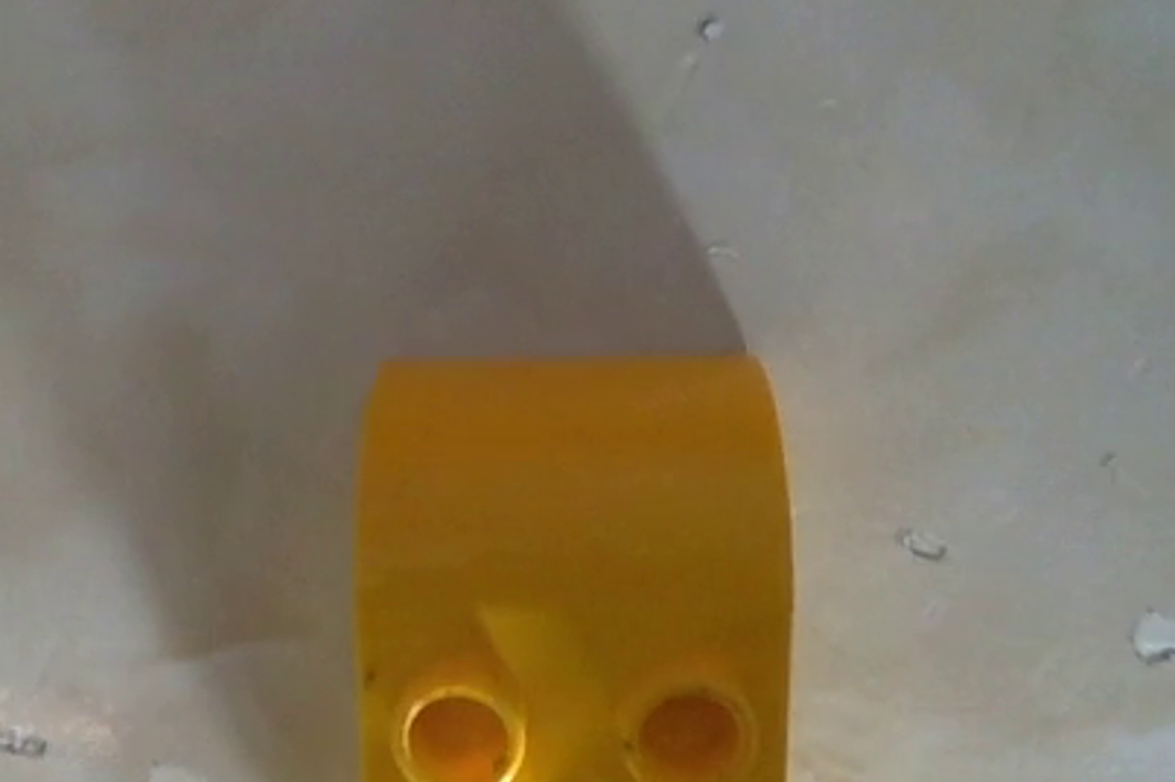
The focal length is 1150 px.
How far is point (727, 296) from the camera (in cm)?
9.5
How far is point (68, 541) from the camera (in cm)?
10.3
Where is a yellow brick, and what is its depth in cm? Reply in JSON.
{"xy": [572, 523], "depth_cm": 8.1}
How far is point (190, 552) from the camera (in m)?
0.102
